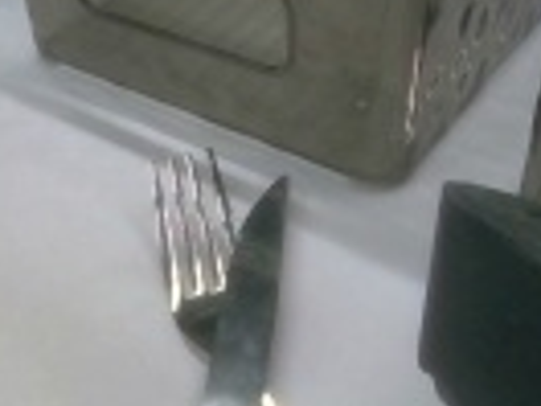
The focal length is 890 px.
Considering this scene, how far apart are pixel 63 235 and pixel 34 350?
0.043 m

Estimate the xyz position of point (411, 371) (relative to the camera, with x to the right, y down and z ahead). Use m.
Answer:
(0.033, 0.041, 0.231)

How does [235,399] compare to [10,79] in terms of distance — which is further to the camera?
[10,79]

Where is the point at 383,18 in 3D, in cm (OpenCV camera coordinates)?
(2.7, -4.7, 23.7)

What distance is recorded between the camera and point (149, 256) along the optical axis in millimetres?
258

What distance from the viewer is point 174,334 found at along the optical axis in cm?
23.7

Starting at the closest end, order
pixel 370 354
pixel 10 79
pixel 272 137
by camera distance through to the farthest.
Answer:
pixel 370 354
pixel 272 137
pixel 10 79

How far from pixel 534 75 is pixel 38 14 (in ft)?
0.558

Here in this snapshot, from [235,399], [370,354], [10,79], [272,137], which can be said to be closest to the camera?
[235,399]

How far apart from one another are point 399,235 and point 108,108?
0.358 ft

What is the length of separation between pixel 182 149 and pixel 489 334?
202 millimetres

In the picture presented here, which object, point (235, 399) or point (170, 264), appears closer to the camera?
point (235, 399)

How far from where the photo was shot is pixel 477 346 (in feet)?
0.329

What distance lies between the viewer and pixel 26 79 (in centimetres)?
32.2

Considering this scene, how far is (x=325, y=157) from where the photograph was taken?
0.916 feet

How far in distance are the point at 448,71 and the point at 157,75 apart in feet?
0.301

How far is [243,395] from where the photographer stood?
214 mm

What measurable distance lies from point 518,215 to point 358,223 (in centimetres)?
16.8

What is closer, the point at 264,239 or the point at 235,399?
the point at 235,399

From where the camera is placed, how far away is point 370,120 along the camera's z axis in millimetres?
261

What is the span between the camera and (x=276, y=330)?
239mm

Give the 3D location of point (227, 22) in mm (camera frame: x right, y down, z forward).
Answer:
(-15, -58, 291)

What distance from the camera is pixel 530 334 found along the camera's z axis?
0.301 ft
